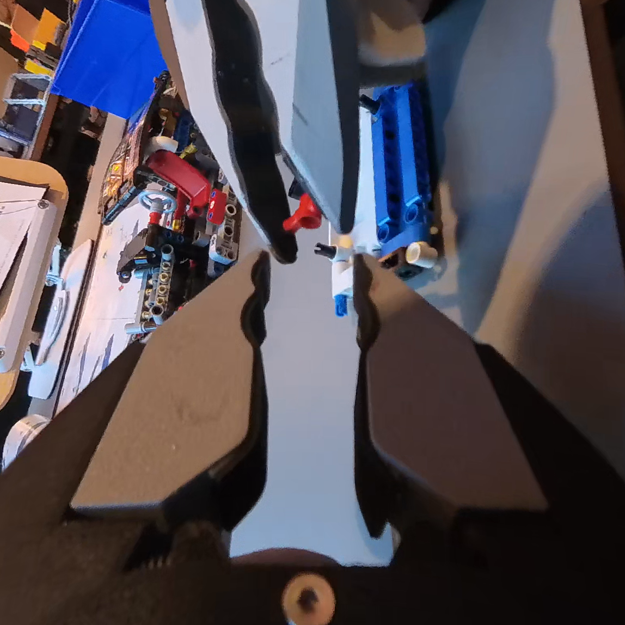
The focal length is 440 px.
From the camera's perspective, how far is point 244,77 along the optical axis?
0.139m

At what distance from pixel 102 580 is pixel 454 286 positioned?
0.131 m

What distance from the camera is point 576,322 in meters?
0.121

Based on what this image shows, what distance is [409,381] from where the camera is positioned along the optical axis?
0.085 meters

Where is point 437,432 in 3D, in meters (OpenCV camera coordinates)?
(0.021, 0.020, 0.076)

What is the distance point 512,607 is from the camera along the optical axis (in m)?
0.051

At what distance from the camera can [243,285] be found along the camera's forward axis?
0.369 ft

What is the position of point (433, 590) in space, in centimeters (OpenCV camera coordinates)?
(1.4, 3.2, 5.2)

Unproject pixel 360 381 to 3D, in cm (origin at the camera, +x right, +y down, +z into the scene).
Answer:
(0.9, 1.3, 8.7)

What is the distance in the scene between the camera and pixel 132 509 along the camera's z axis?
64 mm

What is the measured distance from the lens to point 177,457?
71 mm

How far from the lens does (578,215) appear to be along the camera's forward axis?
0.127 metres

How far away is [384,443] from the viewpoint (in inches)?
2.89
